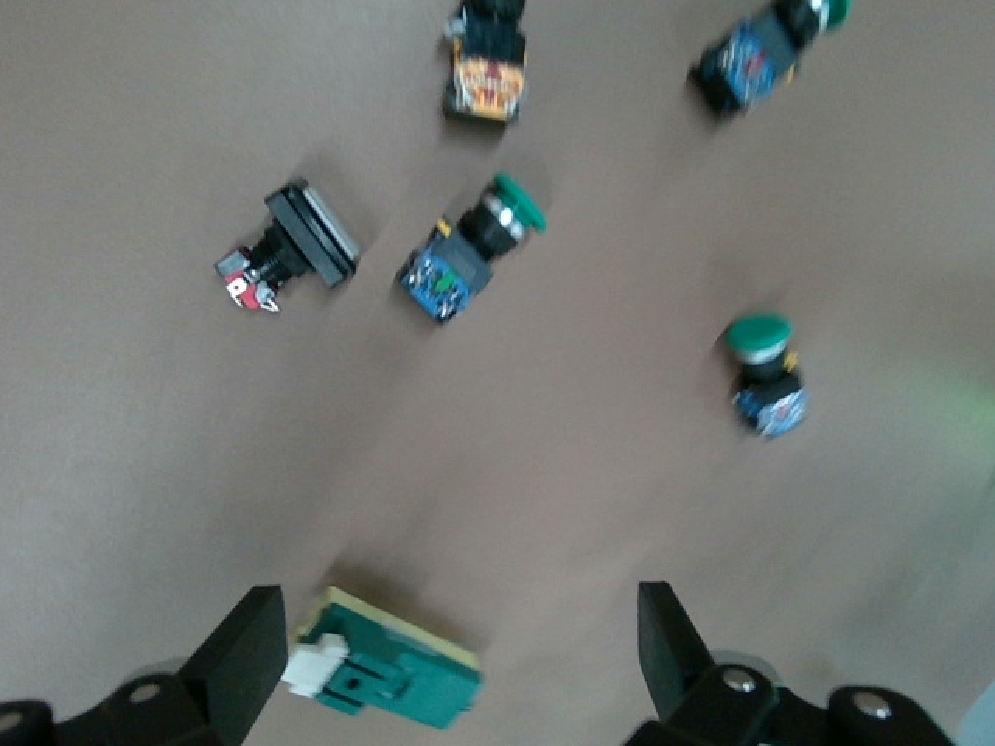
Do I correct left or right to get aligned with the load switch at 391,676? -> Left
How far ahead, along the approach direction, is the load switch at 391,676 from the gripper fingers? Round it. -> 19 cm
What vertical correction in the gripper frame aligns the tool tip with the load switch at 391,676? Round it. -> Down 15 cm
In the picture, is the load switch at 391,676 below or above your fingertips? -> Below
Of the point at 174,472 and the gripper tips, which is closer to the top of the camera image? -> The point at 174,472
